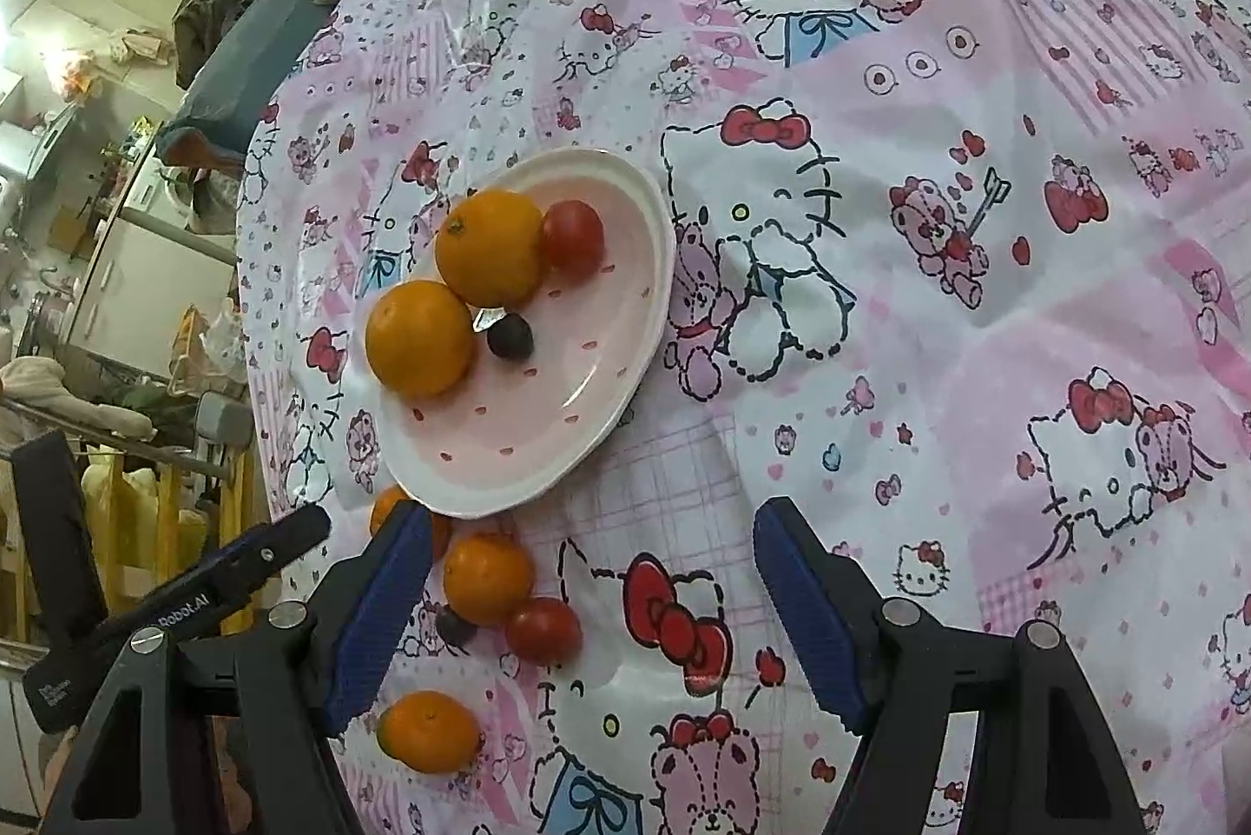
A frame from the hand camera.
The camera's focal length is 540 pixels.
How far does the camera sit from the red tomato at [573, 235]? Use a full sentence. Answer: The camera is separated from the red tomato at [573, 235] by 10.0 in.
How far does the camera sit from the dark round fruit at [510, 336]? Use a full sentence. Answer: The camera is separated from the dark round fruit at [510, 336] by 10.4 in.
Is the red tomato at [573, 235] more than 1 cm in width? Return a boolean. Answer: true
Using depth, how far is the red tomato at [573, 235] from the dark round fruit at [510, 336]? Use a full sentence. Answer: The 3D distance between the red tomato at [573, 235] and the dark round fruit at [510, 336] comes to 2.3 in.
